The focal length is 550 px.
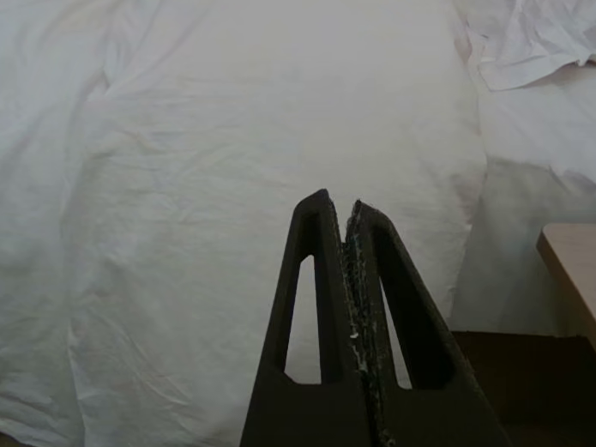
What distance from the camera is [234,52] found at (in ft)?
1.613

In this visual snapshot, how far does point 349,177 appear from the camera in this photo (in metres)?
0.467

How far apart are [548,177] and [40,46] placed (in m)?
0.504

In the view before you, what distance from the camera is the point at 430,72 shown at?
1.609ft

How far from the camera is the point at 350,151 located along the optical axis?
469mm

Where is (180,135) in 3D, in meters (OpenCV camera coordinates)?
(-0.097, -0.072, 0.467)

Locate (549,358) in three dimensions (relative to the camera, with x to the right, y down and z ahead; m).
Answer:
(0.392, 0.210, 0.850)

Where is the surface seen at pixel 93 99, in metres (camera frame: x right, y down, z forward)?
(-0.176, -0.106, 0.484)

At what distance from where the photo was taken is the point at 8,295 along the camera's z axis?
52.6 centimetres

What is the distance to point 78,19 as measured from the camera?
1.914ft

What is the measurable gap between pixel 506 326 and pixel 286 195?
339mm

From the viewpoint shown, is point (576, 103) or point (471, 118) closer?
point (471, 118)

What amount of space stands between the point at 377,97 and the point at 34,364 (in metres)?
0.423

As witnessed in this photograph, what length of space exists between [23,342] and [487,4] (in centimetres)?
68.4

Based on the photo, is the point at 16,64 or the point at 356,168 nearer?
the point at 356,168

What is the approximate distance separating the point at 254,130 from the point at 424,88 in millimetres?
152

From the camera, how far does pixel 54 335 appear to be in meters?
0.539

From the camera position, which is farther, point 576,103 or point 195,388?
point 576,103

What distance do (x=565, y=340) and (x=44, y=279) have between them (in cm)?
71.7

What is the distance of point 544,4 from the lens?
23.77 inches

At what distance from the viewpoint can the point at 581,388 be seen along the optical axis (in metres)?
0.905
